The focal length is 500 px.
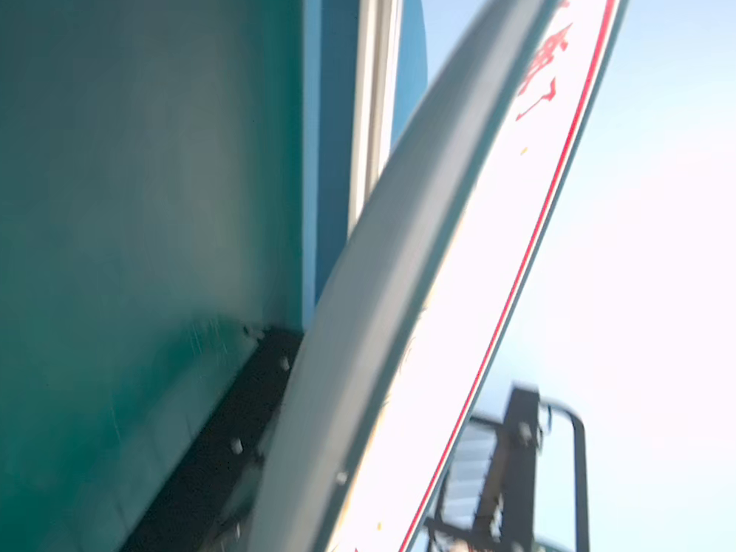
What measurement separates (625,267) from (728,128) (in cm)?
11.7

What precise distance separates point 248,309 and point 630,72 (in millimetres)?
349

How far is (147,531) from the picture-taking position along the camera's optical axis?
26.5 centimetres

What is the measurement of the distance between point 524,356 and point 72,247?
48.4cm

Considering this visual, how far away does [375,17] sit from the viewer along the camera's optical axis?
455mm

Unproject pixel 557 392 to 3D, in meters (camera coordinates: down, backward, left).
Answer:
(0.119, -0.596, -0.190)

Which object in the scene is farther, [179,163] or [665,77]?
[665,77]

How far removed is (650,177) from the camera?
1.638ft

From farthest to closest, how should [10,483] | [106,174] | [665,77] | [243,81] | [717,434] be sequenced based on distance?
[717,434] → [665,77] → [243,81] → [106,174] → [10,483]

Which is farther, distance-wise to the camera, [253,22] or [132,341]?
[253,22]

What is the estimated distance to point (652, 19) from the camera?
0.46 meters

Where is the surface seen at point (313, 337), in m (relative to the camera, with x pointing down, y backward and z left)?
(0.008, -0.063, 0.007)

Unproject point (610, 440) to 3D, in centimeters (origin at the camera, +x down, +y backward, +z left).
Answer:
(16.8, -60.5, -24.4)

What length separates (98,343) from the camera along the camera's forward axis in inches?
10.13

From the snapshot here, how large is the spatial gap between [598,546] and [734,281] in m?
0.33

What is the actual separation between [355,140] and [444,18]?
0.11 metres

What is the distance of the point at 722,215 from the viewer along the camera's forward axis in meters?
0.50

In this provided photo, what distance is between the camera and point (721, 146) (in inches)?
18.98

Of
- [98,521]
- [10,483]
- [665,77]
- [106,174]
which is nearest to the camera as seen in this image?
[10,483]

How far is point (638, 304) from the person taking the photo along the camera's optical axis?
543 millimetres

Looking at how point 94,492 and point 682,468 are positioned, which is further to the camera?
point 682,468

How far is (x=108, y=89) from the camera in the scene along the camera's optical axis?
9.79 inches

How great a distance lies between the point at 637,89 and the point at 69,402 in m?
0.47
